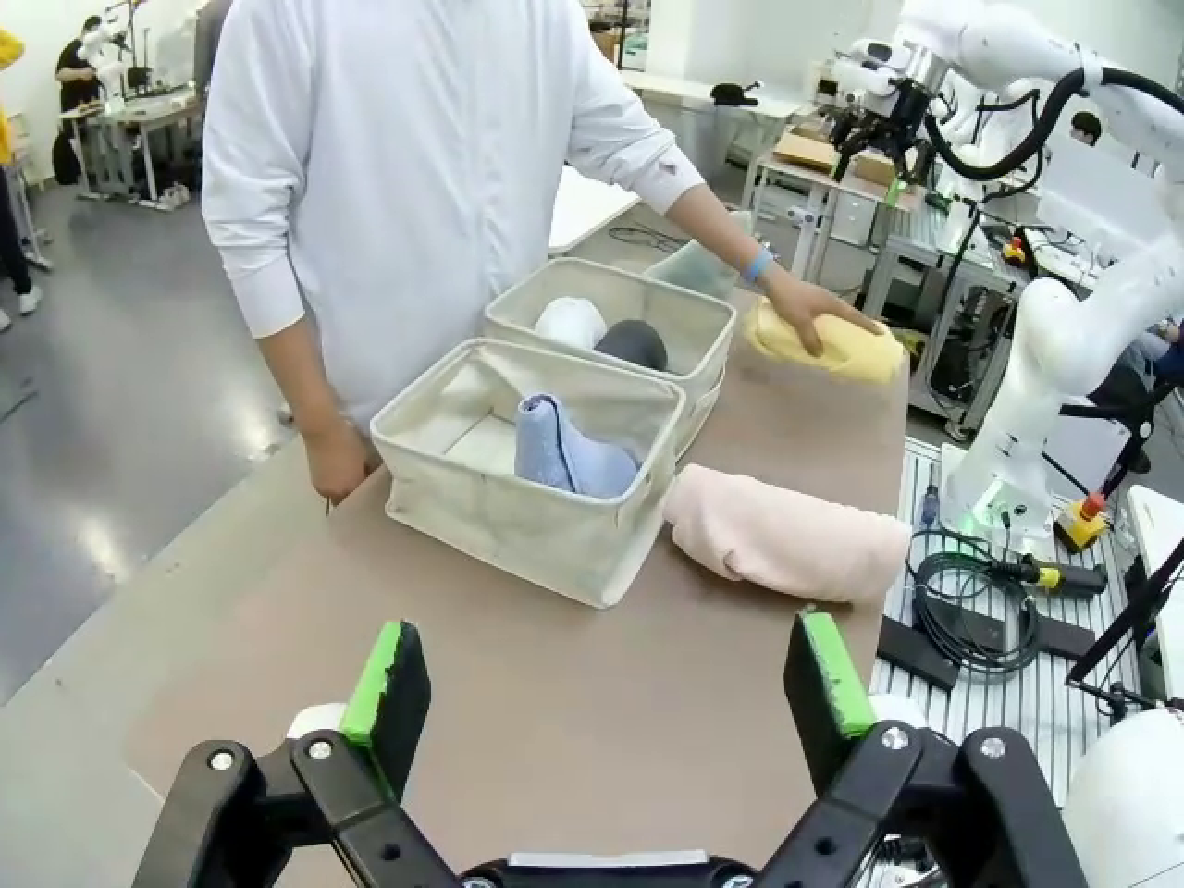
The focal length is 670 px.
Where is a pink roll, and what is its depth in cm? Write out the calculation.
Pixel: (787, 533)
Edge pixels: (769, 588), (795, 492)
Size in pixels = √((795 - 769)² + (588 - 492)²) = 99 px
Actual size ≈ 10.1 cm
Depth = focal length × actual size / size in pixels = 670 × 10.1 / 99 = 68.4 cm
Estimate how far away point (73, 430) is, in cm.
204.2
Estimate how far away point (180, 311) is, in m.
2.734
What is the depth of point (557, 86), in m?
0.773
